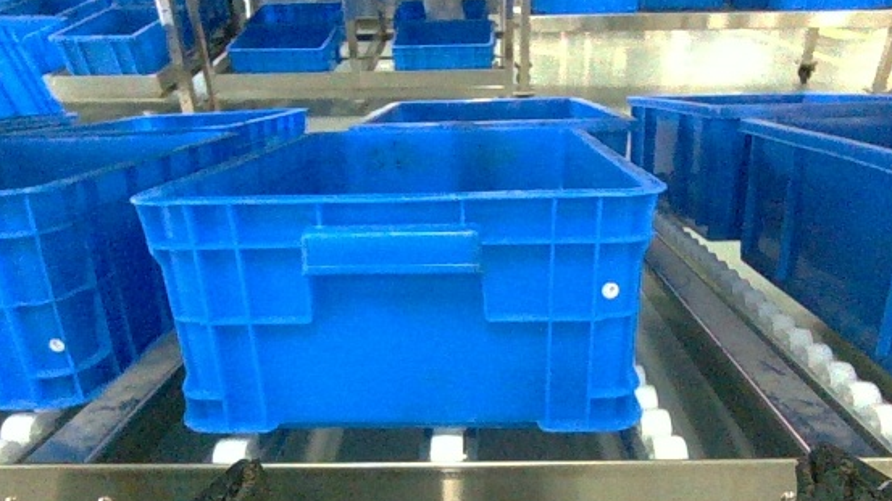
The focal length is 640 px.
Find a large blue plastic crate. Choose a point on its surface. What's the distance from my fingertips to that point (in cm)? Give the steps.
Where the fingertips would meet: at (521, 475), depth ≈ 10.1 cm
Large blue plastic crate: at (366, 276), depth ≈ 38.8 cm
Ahead = object depth − fingertip depth = 38.8 − 10.1 = 28.7 cm
Right of the fingertips ≈ -6.7 cm
Down from the fingertips ≈ -5.6 cm
Straight-line distance = √(ahead² + right² + down²) = √(28.7² + (-6.7)² + (-5.6)²) = 30.0 cm
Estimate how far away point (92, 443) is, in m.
0.401
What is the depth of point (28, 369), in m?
0.457
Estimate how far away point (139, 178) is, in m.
0.538
